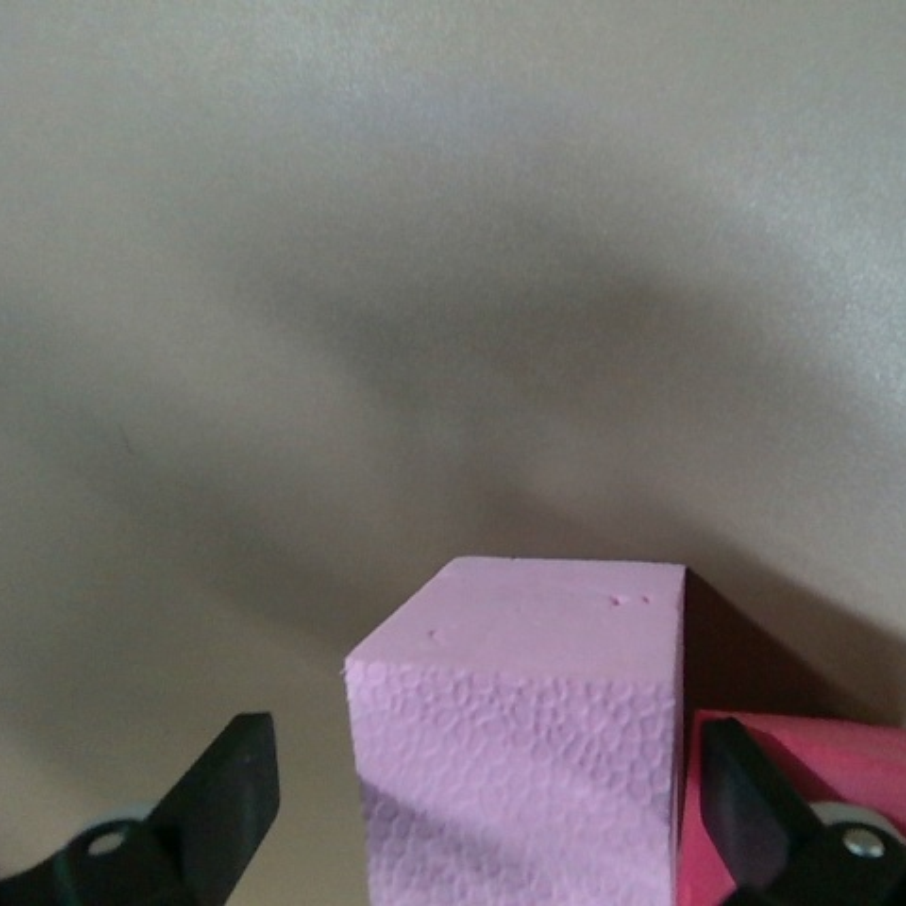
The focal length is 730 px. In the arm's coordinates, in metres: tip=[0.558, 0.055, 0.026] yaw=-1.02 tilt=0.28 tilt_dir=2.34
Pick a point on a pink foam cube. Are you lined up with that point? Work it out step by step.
Pink foam cube: at (512, 697)
Going straight down, the gripper lands at: (492, 721)
Gap right in the picture ≈ 0.016 m
Gap up in the picture ≈ 0.026 m
Picture right, in the arm's axes = (cos(yaw), sin(yaw)) = (cos(-1.02), sin(-1.02)) = (0.523, -0.852)
Picture up, in the arm's axes = (-sin(yaw), cos(yaw)) = (0.852, 0.523)
Move = gap right * picture right + gap up * picture up = 0.016 * (0.523, -0.852) + 0.026 * (0.852, 0.523) = (0.031, 0.000) m
Target = tip + move = (0.558, 0.055) + (0.031, 0.000) = (0.589, 0.055) m
Length of the move = sqrt(0.031^2 + 0.000^2) = 0.031 m
Lined up (within 0.02 m)? 0.031 >= 0.02, so no
